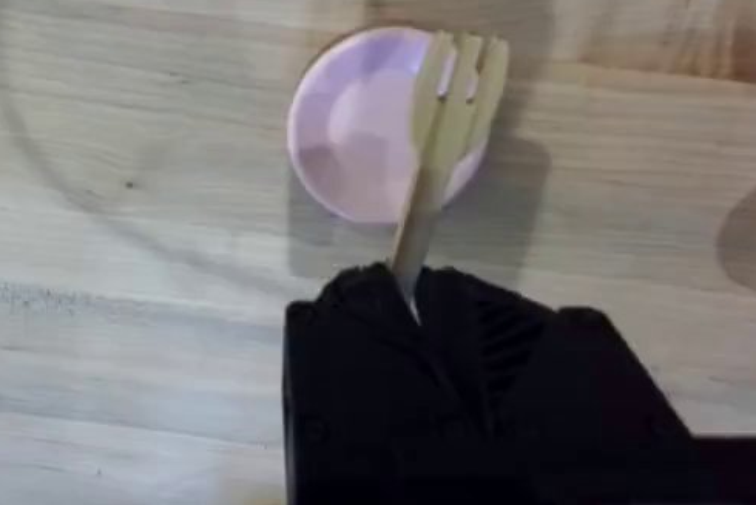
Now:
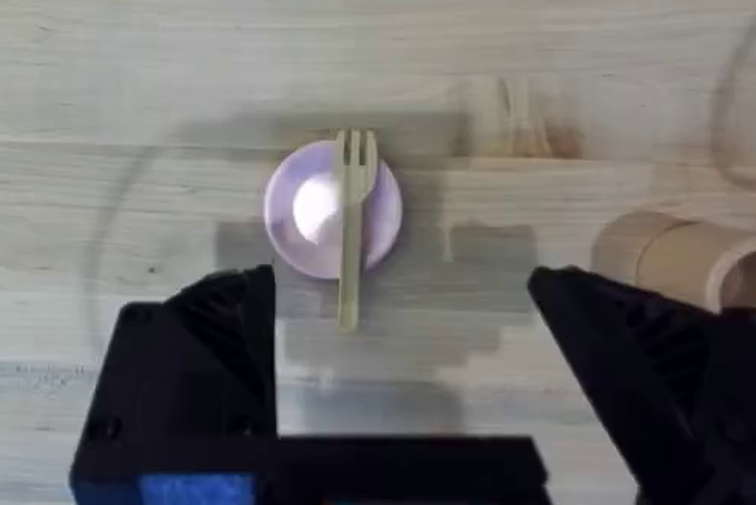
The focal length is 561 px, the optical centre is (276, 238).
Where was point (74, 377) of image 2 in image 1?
[40, 299]
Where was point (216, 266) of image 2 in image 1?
[215, 187]
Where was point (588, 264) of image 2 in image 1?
[717, 233]
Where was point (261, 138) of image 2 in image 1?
[292, 8]
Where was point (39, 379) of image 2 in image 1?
out of view
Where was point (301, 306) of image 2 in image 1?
[330, 245]
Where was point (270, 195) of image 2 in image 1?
[299, 104]
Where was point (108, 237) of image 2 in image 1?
[67, 136]
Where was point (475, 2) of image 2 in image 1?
out of view
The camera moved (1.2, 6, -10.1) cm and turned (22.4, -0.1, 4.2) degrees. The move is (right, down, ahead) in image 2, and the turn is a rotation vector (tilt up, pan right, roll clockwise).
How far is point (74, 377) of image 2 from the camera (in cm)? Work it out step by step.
Same point in image 1: (40, 299)
Lens distortion: small
Corrected for the turn = (40, 299) rotated by (-22.4, 0.1, -4.2) degrees = (23, 565)
Disparity in y = 565 - 377 = 188 px
Pixels from centre = 565 - 238 = 327 px
Depth = (focal length * move down - pixels from centre * move ahead) / disparity = (561 * 6 - 327 * (-10.1)) / 188 = (3366 - (-3302.7)) / 188 = 6668.7 / 188 = 35.5 cm
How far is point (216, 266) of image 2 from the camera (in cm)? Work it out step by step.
Same point in image 1: (215, 187)
Lens distortion: small
Corrected for the turn = (215, 187) rotated by (-22.4, 0.1, -4.2) degrees = (218, 416)
Disparity in y = 416 - 266 = 150 px
Pixels from centre = 416 - 238 = 178 px
Depth = (focal length * move down - pixels from centre * move ahead) / disparity = (561 * 6 - 178 * (-10.1)) / 150 = (3366 - (-1797.8)) / 150 = 5163.8 / 150 = 34.4 cm
